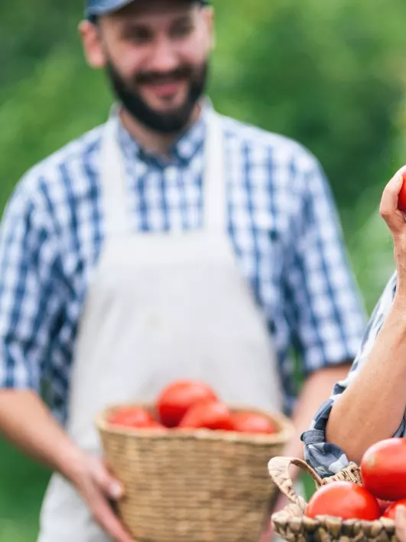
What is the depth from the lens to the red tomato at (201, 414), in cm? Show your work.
Opposite edges: (178, 426), (231, 426)
Physical span across the view ≈ 7.7 cm
Apparent span = 231 − 178 = 53 px
Focal length ≈ 2030 px
Depth = focal length × physical span ÷ apparent span = 2030 × 7.7 ÷ 53 = 294.9 cm
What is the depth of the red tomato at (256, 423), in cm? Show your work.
Opposite edges: (231, 420), (275, 423)
Physical span across the view ≈ 6.4 cm
Apparent span = √((275 − 231)² + (423 − 420)²) = 44 px
Depth = focal length × physical span ÷ apparent span = 2030 × 6.4 ÷ 44 = 295.3 cm
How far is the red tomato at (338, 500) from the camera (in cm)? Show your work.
Opposite edges: (306, 506), (380, 510)
Physical span across the view ≈ 7.9 cm
Apparent span = √((380 − 306)² + (510 − 506)²) = 74 px
Depth = focal length × physical span ÷ apparent span = 2030 × 7.9 ÷ 74 = 216.7 cm
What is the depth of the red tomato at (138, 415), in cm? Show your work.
Opposite edges: (106, 420), (163, 426)
Physical span across the view ≈ 8.3 cm
Apparent span = √((163 − 106)² + (426 − 420)²) = 57 px
Depth = focal length × physical span ÷ apparent span = 2030 × 8.3 ÷ 57 = 295.6 cm
